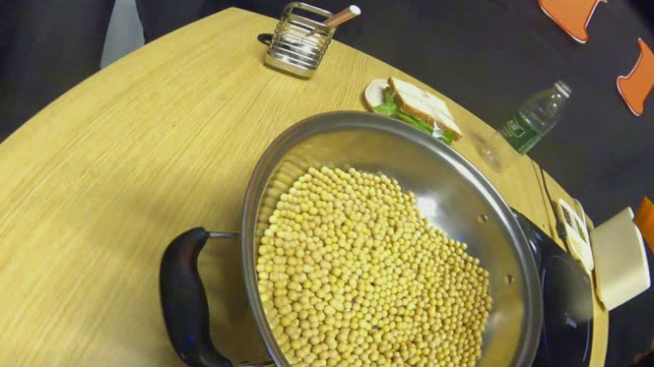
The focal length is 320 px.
I'm checking: pixel (445, 121) further than 35 inches from the camera? Answer yes or no.

No

What is the depth separation between pixel (72, 254) and pixel (85, 26), the farther of the two?

12.2 inches

Roughly how far is pixel (72, 254) from pixel (395, 308) in the actual scene?

9.2 inches

Depth reading at pixel (118, 341)?

4.9 inches

Does pixel (395, 308) fall at a range of less than 20 inches from the camera? Answer yes or no.

Yes

Depth of pixel (394, 44) from the viewer?

23.6 inches

What is the depth value of pixel (206, 111)?

11.3 inches

